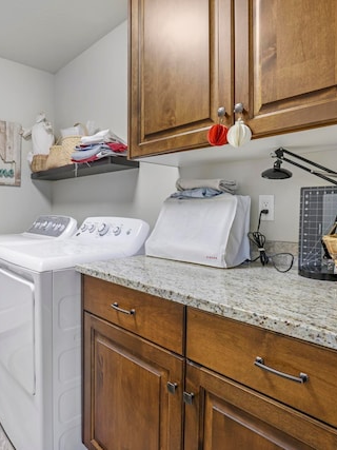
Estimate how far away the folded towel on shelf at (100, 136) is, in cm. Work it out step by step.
Opposite edges: (80, 140), (124, 140)
Actual span ≈ 27.1 cm
Apparent span = 124 − 80 = 44 px
Focal length ≈ 310 px
Depth = focal length × actual span ÷ apparent span = 310 × 27.1 ÷ 44 = 190.9 cm
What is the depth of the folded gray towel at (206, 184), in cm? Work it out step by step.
Opposite edges: (175, 183), (237, 186)
Actual span ≈ 28.9 cm
Apparent span = √((237 − 175)² + (186 − 183)²) = 62 px
Depth = focal length × actual span ÷ apparent span = 310 × 28.9 ÷ 62 = 144.5 cm
